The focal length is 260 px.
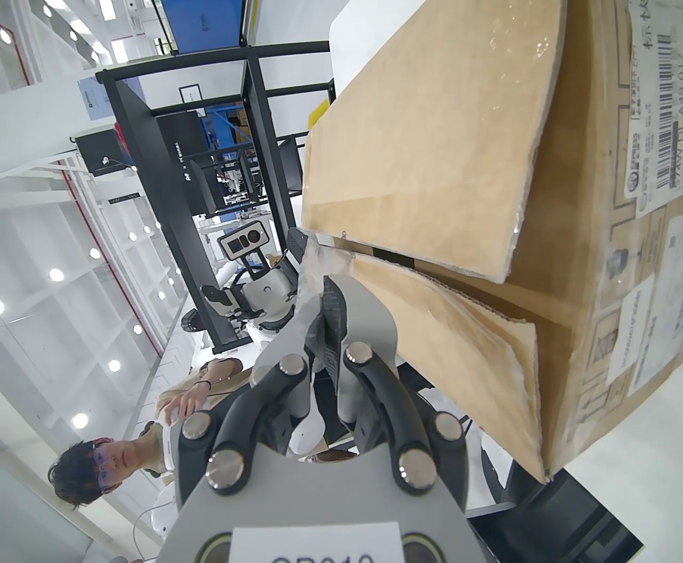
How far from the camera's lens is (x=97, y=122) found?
229.7 centimetres

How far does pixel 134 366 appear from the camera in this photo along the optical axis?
4.19 m

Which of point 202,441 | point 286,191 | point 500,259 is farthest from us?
point 286,191

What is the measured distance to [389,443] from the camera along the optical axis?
0.06 metres

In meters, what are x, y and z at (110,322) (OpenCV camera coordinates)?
(-3.580, 0.718, 4.009)

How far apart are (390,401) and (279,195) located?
723 mm

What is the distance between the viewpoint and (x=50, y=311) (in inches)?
122.18

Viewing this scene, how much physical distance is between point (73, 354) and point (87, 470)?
12.343 ft

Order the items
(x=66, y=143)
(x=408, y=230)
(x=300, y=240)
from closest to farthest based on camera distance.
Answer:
1. (x=408, y=230)
2. (x=300, y=240)
3. (x=66, y=143)

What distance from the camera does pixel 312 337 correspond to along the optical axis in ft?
0.34

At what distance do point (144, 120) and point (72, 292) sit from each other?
4.33 meters

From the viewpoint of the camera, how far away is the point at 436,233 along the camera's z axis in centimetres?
11.6

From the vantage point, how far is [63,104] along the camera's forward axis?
6.973 feet

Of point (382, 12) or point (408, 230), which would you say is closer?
point (408, 230)

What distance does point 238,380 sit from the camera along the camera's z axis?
2.880 ft

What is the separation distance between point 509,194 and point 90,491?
1.16m

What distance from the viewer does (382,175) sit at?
154mm

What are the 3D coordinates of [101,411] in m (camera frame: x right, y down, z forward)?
(-3.187, 1.822, 3.353)

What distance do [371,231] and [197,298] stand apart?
2.281ft

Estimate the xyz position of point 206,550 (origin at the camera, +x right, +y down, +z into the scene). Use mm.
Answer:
(-24, 51, 45)

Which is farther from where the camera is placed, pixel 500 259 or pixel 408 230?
pixel 408 230

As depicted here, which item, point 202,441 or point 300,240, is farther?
point 300,240

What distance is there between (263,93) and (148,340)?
210.30 inches
